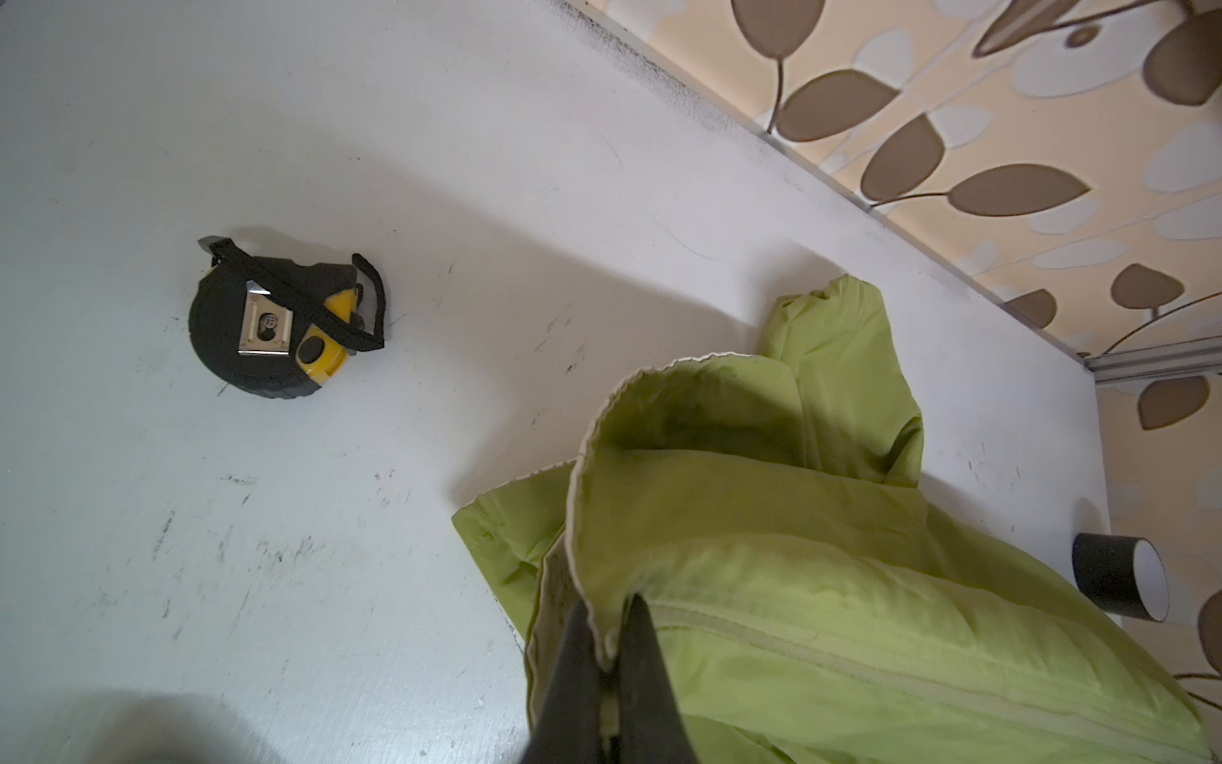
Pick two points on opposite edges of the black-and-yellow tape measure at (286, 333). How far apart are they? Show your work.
Physical size ≈ 6.2 cm
Edge pixels: (278, 397), (295, 263)
Apparent size = √((295 − 278)² + (397 − 263)²) = 135 px
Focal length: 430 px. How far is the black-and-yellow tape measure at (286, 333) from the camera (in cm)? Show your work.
Depth = focal length × physical size ÷ apparent size = 430 × 6.2 ÷ 135 = 19.7 cm
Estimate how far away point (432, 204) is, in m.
0.27
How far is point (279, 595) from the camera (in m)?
0.21
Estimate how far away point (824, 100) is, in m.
0.41
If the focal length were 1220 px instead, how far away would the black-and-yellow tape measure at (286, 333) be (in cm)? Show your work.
Depth = focal length × physical size ÷ apparent size = 1220 × 6.2 ÷ 135 = 56.0 cm
